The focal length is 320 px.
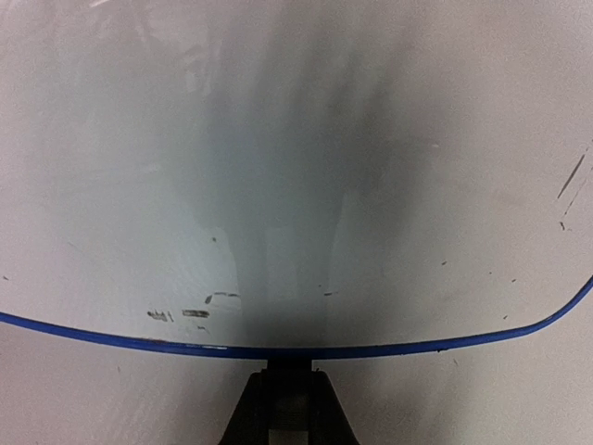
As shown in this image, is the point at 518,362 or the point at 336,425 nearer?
the point at 336,425

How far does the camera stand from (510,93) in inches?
3.46

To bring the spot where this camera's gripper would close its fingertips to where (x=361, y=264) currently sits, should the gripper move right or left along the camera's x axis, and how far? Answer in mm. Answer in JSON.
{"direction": "right", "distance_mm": 20}

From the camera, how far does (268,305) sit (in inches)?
3.88

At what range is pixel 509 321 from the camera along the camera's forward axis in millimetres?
100

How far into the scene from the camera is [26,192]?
3.68 inches

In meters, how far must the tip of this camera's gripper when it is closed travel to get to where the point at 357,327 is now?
0.03

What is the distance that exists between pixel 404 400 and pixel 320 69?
4.49 inches

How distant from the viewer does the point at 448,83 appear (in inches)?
3.49

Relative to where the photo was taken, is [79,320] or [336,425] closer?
[336,425]

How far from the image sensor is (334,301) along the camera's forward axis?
0.10 meters

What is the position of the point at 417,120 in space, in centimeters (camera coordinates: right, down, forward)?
(4.1, -3.3, 9.3)

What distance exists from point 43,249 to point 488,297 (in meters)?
0.17

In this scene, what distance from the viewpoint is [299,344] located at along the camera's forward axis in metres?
0.10

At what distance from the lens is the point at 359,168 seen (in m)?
0.10

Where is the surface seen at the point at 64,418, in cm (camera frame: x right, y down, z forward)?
(-8.8, 7.6, 8.7)

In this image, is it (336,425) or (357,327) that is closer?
(336,425)

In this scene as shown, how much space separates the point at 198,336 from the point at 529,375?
0.13m

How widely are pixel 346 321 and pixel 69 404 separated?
4.39 inches

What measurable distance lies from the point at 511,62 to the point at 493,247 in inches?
2.65

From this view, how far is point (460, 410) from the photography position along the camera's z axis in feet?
0.31

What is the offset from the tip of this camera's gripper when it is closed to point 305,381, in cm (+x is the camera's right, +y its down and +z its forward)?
(0.2, -0.4, -0.6)

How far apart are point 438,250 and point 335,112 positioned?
56 millimetres

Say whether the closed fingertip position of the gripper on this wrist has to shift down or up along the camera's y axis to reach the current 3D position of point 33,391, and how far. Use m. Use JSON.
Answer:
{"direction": "down", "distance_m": 0.018}

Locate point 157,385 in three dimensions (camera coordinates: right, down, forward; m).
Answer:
(-0.047, 0.057, 0.097)
